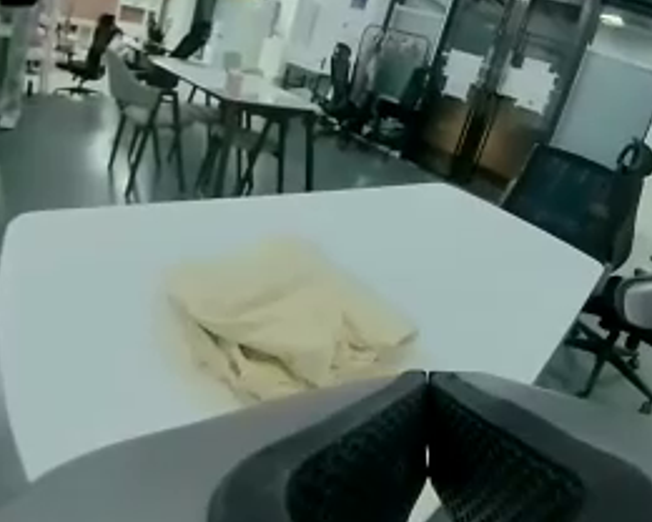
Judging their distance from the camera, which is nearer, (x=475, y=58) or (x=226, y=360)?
(x=226, y=360)

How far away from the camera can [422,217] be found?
89.8 cm

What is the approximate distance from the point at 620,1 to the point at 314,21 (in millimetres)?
4113

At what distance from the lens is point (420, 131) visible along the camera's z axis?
4.456 meters

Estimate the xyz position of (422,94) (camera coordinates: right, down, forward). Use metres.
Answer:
(1.043, -1.882, 3.904)

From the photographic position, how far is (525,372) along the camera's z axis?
0.473m

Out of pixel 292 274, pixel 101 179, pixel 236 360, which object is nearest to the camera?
pixel 236 360

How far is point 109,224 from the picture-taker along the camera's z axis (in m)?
0.568

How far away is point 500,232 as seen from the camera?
36.45 inches

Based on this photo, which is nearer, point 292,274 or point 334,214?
point 292,274

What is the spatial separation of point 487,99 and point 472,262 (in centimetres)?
378.9

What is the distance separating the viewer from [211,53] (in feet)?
20.511

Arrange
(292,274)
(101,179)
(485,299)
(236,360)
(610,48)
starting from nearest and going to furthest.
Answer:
(236,360) < (292,274) < (485,299) < (101,179) < (610,48)

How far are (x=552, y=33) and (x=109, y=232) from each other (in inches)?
168.28

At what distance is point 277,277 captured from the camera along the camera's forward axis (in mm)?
506

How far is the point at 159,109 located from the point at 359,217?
5.614ft

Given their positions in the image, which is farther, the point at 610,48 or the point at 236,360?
the point at 610,48

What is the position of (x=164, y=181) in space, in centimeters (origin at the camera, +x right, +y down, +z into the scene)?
(-108.6, -48.9, 249.6)

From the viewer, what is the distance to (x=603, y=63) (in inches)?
109.35

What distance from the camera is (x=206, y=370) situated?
38.8 cm

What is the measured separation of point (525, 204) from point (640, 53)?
2982 mm

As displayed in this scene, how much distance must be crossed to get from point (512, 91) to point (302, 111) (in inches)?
109.29

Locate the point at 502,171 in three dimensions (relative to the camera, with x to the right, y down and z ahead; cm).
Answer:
(196.4, -97.1, 384.7)
